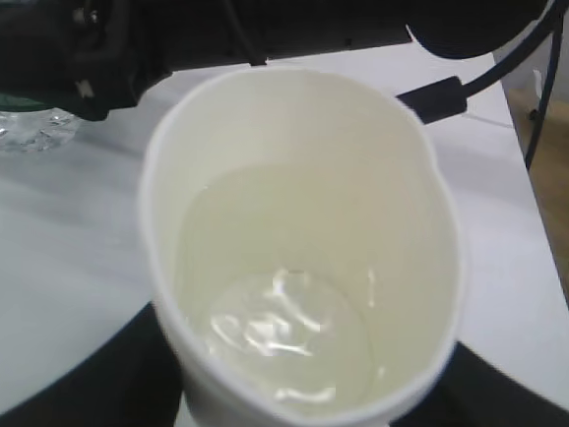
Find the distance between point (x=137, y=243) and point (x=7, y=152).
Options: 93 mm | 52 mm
93 mm
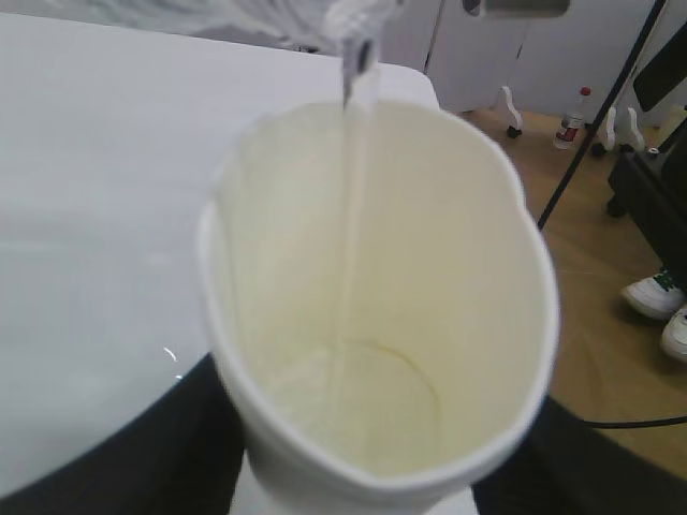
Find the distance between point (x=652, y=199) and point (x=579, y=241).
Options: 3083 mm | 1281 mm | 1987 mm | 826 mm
1281 mm
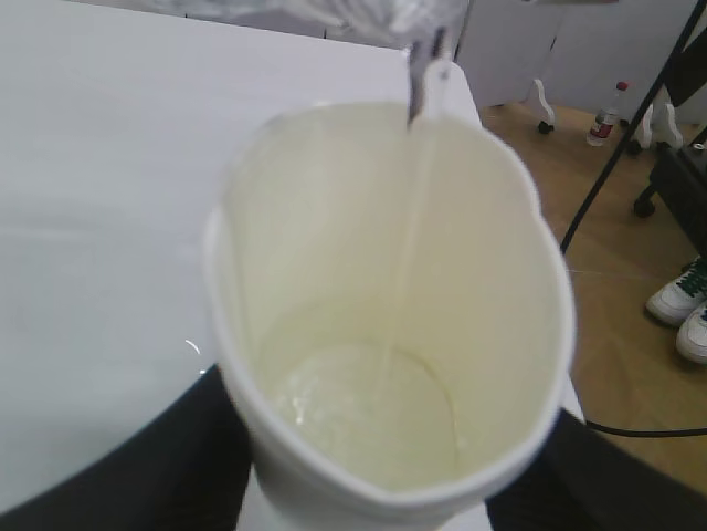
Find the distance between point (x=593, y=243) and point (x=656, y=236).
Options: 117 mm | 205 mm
205 mm
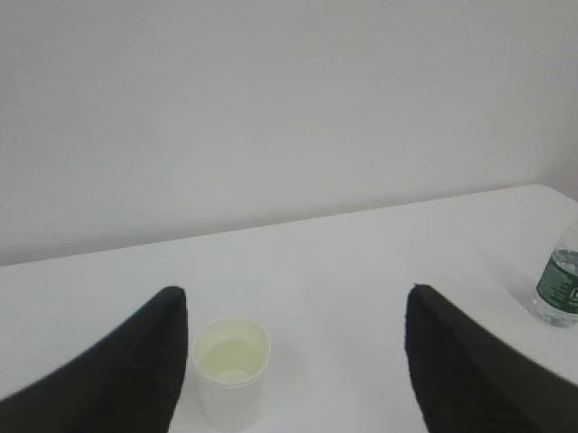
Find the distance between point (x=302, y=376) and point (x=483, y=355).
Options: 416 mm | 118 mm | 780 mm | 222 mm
416 mm
